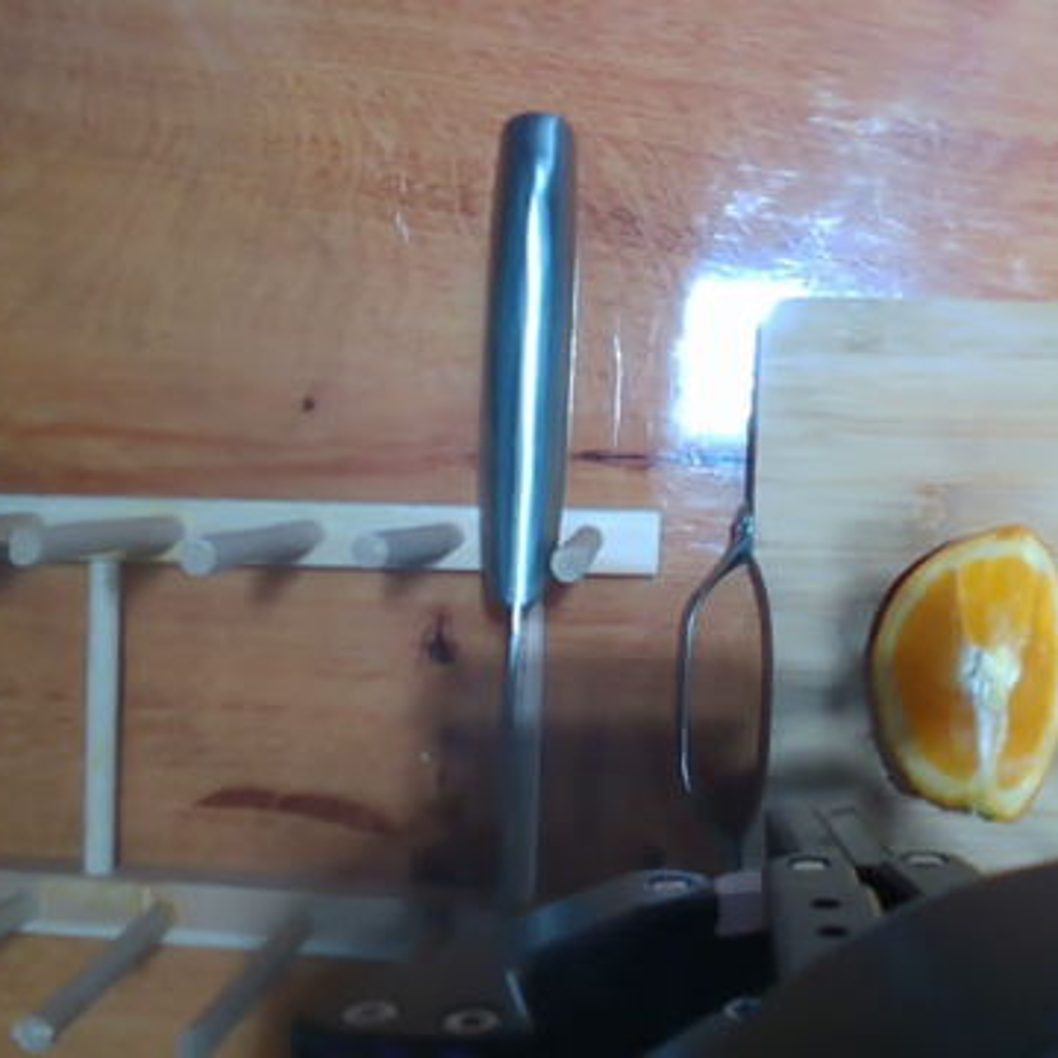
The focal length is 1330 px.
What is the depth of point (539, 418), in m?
0.375
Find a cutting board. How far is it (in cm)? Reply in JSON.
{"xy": [962, 415], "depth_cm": 39.0}
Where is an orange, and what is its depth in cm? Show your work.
Location: (968, 650)
Endpoints: (962, 542), (978, 811)
Apparent size = √((978 - 962)² + (811 - 542)²) = 269 px
True size ≈ 7.3 cm
Distance from the camera = focal length · true size / apparent size = 1330 · 7.3 / 269 = 36.1 cm
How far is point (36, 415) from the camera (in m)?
0.423
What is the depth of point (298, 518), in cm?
40.7
